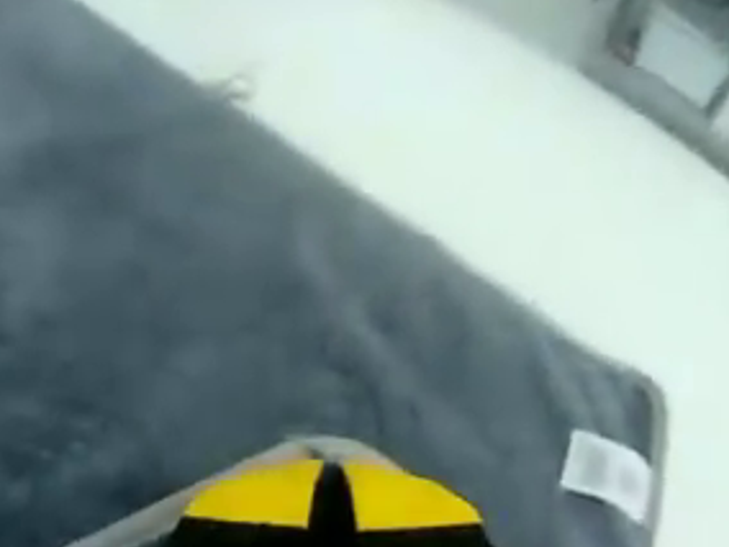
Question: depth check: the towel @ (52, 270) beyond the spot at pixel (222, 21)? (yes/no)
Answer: No

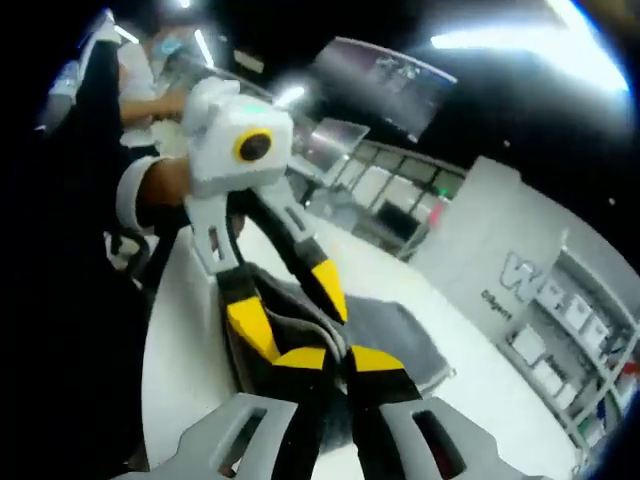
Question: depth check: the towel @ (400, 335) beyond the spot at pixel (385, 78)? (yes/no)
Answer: No

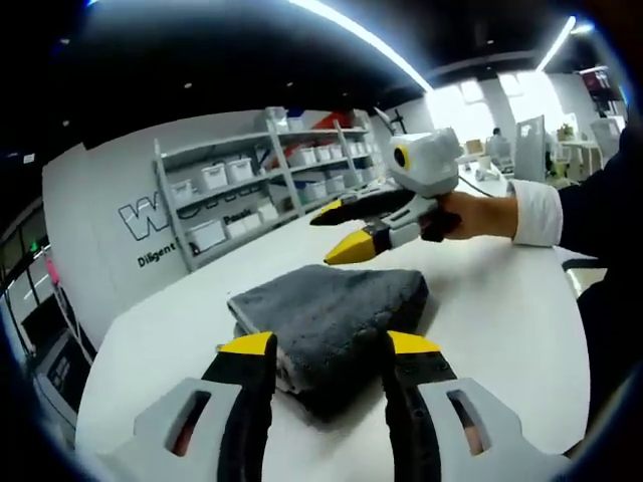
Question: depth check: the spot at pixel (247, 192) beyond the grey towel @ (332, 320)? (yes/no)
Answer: Yes

